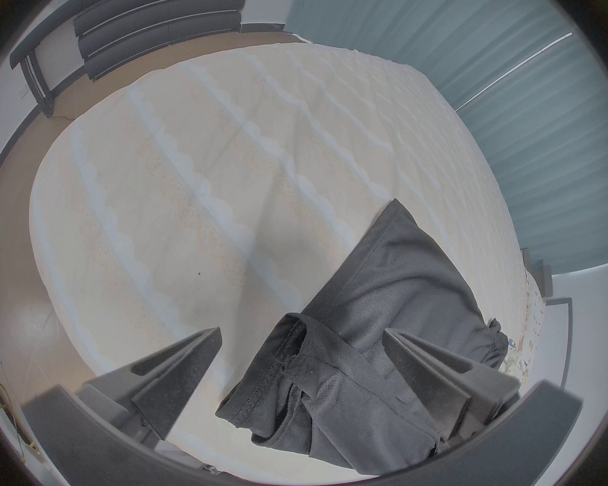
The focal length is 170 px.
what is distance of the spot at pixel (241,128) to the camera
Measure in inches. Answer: 5.9
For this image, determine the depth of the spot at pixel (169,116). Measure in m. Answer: 0.122
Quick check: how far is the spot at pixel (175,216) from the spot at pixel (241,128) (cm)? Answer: 10.8
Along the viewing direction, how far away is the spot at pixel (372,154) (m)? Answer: 0.210
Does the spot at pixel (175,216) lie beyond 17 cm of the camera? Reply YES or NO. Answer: NO.
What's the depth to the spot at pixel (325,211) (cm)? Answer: 16.2
